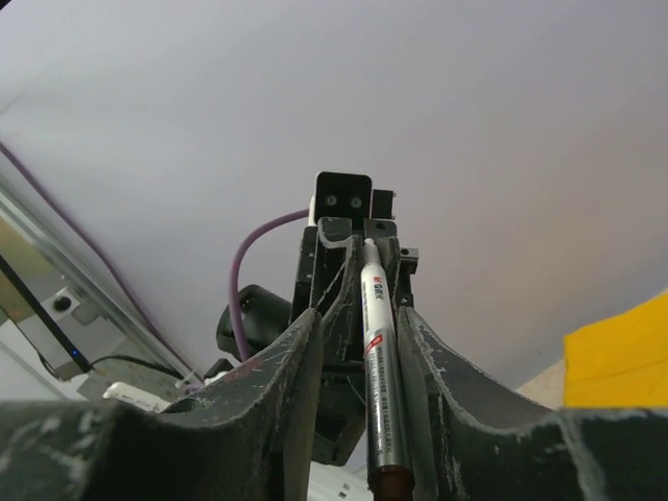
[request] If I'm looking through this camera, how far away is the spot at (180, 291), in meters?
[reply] 0.771 meters.
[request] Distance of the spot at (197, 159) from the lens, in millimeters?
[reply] 707 millimeters.
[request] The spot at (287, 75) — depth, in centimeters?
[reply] 66.7 centimeters.
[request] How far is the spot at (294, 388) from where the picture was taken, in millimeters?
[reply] 100 millimeters.
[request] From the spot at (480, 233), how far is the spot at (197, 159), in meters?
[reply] 0.460 meters.
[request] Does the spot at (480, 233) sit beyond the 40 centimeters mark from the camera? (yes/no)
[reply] Yes.
